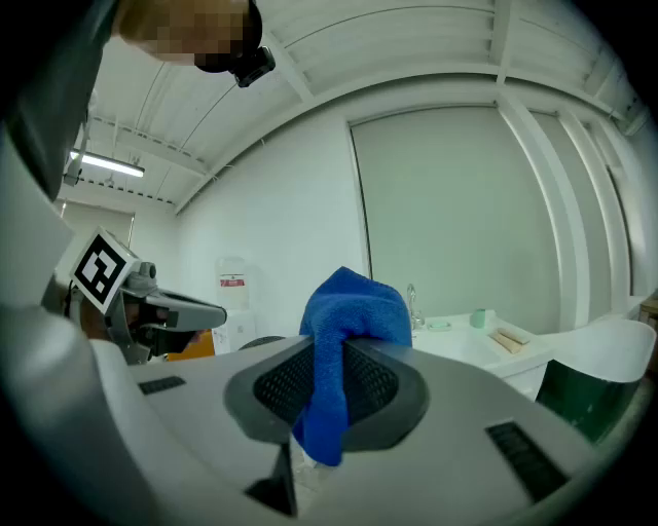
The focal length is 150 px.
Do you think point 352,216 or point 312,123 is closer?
point 352,216

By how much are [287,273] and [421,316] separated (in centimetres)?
97.5

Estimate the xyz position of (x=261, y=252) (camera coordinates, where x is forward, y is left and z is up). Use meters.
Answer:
(1.358, 0.623, 0.071)

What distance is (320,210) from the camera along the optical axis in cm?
114.7

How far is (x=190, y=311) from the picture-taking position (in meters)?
0.149

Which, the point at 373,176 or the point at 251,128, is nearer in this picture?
the point at 373,176

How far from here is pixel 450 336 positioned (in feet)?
1.994

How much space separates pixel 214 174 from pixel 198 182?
18.89 inches

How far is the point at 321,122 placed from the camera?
125.3 cm

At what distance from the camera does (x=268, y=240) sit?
1.335 m

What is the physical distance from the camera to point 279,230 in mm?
1297

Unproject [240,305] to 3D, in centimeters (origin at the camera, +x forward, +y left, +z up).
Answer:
(122.4, 78.4, -40.2)

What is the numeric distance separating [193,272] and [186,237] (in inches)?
36.38

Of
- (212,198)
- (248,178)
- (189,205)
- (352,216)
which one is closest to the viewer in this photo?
(352,216)

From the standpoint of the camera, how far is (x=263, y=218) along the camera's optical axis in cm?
140.3

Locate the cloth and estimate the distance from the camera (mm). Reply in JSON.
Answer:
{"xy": [328, 365], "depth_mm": 94}

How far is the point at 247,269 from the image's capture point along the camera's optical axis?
1386mm

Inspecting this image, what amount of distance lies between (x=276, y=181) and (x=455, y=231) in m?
1.586
